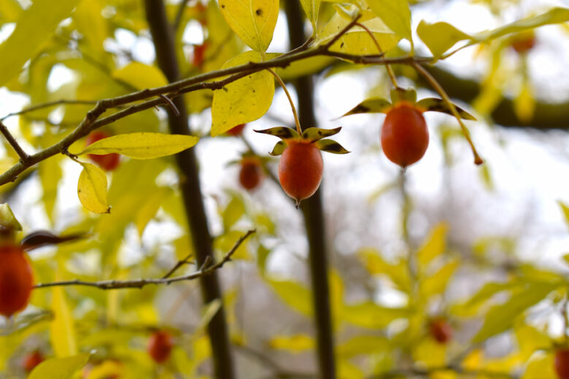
[INFO] the fruit stem located at 450,107 camera distance: 23.1 centimetres
[INFO] camera depth of the small round fruit located at 6,280: 21.9 centimetres
[INFO] the green leaf located at 141,144 depth value: 23.5 centimetres
[INFO] the fruit stem located at 450,107–the green leaf located at 141,144 distance: 9.9 centimetres
